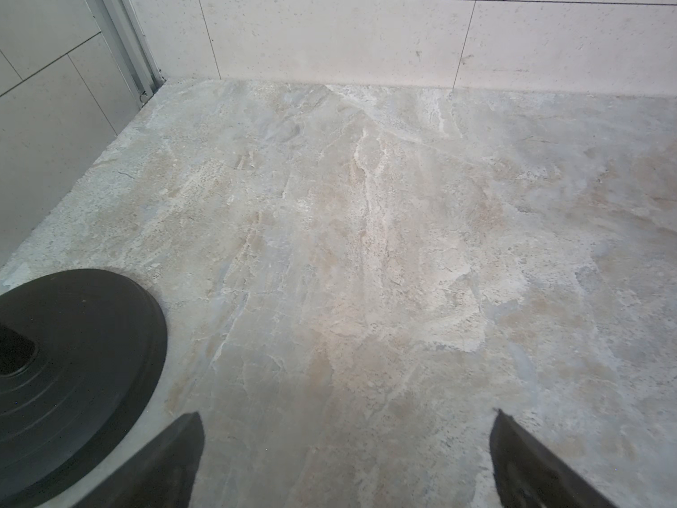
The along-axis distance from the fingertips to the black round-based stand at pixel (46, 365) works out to 47 mm.
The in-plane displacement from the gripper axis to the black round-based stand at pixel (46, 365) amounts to 150 mm to the left and 26 mm down.
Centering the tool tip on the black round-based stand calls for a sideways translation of 150 mm to the left.
